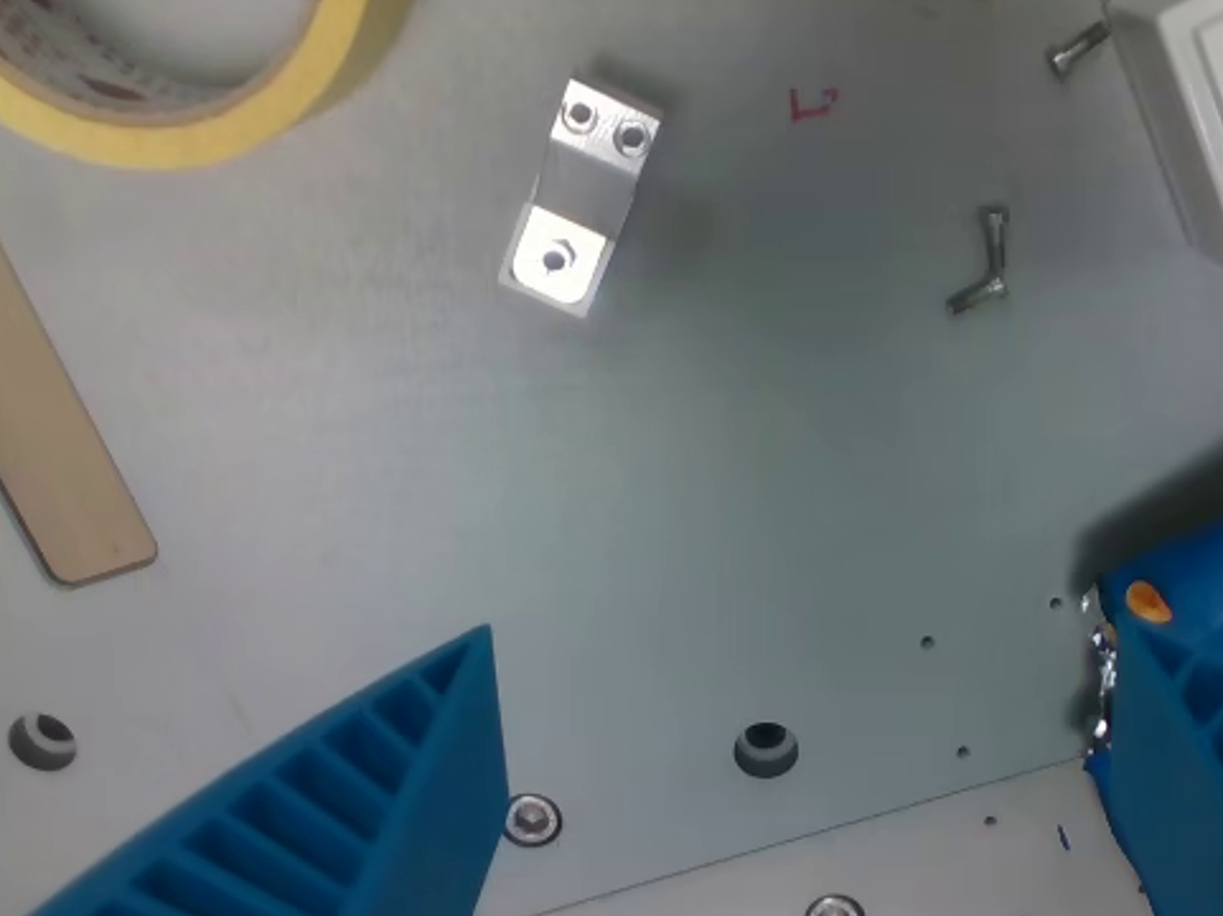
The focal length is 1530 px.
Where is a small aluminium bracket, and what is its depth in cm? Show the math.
Position in the image: (583, 194)
Endpoints: (542, 302), (618, 91)
Size in pixels = √((618 − 542)² + (302 − 91)²) = 224 px
Real size ≈ 5.2 cm
Distance = focal length × real size / size in pixels = 1530 × 5.2 / 224 = 35.5 cm
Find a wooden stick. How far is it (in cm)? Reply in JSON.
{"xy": [34, 418], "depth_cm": 38.5}
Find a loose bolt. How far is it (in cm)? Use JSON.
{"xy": [995, 242], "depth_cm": 37.3}
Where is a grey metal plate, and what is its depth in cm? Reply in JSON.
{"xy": [736, 507], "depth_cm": 40.1}
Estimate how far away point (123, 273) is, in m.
0.371
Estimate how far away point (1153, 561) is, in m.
0.380
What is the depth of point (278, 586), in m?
0.407
